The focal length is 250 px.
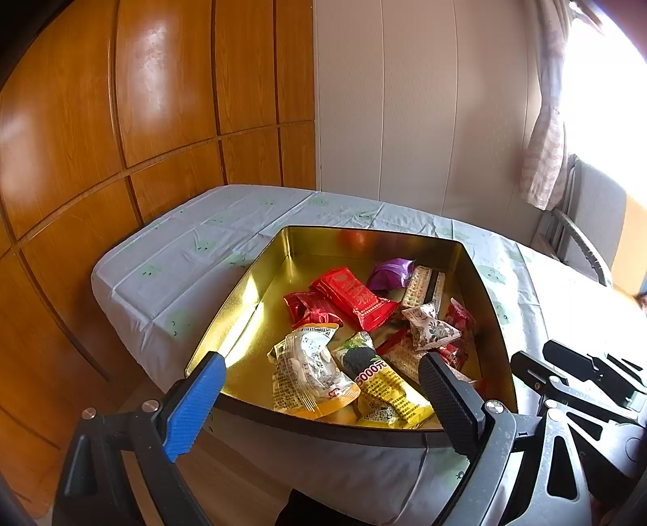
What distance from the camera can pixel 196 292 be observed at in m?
0.32

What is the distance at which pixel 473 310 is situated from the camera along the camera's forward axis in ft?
0.86

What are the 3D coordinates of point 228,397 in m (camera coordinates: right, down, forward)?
(-0.069, 0.085, 0.161)

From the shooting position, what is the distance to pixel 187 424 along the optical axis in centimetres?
6.8

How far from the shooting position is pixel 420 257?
352mm

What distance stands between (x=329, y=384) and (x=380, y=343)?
0.10m

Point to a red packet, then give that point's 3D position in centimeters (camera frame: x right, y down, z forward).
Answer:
[354,297], at (3.8, 1.7, 28.4)

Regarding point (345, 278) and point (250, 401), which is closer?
point (250, 401)

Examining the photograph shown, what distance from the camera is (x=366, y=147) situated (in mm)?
1254

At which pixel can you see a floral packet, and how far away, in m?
[430, 329], 0.211 m

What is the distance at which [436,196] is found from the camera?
1.24 m

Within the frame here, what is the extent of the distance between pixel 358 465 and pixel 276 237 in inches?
11.64

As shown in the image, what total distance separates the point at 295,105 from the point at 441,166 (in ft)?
2.74

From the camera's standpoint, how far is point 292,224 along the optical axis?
0.48m

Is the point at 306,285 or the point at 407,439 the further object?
the point at 306,285

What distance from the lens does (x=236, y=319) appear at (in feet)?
0.87

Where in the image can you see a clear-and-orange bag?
(311,374)

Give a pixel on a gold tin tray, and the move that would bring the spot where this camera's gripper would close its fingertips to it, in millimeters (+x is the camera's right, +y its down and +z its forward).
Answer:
(259,299), offset (-79, -13, 180)

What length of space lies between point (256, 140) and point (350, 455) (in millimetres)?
1108

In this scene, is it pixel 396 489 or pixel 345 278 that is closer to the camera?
pixel 396 489

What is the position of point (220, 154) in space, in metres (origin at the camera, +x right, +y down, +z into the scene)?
(-0.374, -0.473, 0.779)
